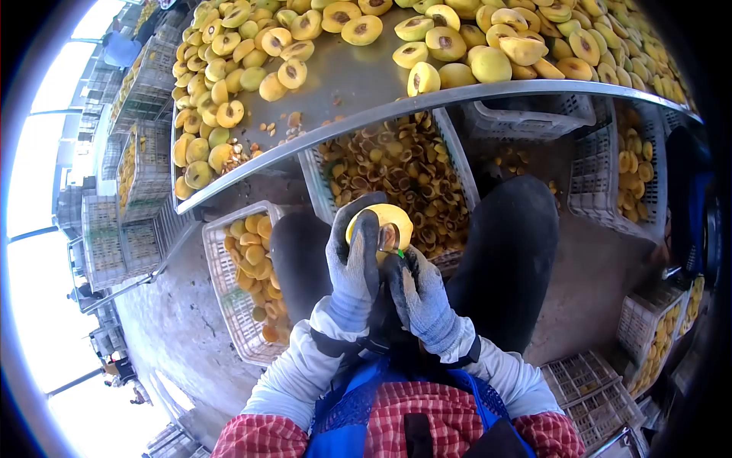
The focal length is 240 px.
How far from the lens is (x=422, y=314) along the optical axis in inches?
9.32

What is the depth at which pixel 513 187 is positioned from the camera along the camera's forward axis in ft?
0.830

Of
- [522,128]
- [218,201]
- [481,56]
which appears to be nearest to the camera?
[481,56]

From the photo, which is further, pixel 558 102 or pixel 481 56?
pixel 558 102

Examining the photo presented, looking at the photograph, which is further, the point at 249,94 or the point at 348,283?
the point at 249,94

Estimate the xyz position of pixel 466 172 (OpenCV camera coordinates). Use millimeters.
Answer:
(207, -129, 427)

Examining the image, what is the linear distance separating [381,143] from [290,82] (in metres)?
0.252

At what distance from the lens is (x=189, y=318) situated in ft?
4.172

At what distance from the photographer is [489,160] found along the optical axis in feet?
2.075

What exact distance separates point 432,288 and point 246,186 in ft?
3.127

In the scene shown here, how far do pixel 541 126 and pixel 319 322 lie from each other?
684 mm

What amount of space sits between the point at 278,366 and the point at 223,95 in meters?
0.560

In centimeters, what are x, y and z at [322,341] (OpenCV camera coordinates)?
(-5.2, 13.2, 27.3)

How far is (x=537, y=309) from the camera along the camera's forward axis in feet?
0.866

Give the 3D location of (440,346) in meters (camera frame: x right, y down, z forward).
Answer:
(0.090, 0.128, 0.243)

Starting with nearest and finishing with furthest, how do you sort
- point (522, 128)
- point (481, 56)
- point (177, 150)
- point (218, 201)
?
point (481, 56)
point (177, 150)
point (522, 128)
point (218, 201)

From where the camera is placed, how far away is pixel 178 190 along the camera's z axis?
0.439 meters

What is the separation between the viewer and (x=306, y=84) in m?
0.381

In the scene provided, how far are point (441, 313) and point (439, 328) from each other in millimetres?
18

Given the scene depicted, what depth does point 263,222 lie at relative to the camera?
0.646 metres

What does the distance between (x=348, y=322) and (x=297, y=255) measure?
7.47 inches

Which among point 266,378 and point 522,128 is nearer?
point 266,378

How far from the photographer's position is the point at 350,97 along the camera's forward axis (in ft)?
1.155
